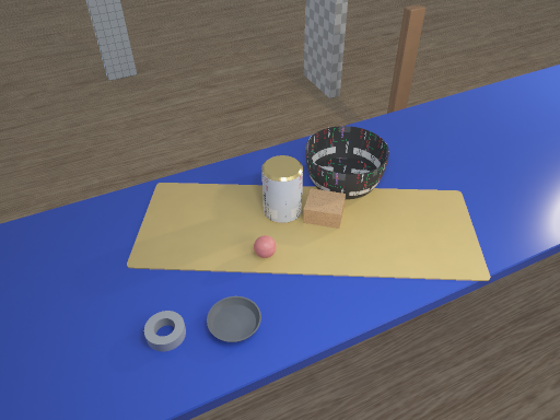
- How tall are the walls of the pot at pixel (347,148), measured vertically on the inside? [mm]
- 71 mm
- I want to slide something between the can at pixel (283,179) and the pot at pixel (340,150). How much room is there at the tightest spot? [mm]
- 44 mm
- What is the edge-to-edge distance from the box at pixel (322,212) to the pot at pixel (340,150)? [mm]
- 10 mm
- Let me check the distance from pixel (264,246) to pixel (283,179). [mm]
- 121 mm
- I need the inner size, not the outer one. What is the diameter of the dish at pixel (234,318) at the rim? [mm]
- 79 mm
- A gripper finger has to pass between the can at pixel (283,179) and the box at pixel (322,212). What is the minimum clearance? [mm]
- 9 mm
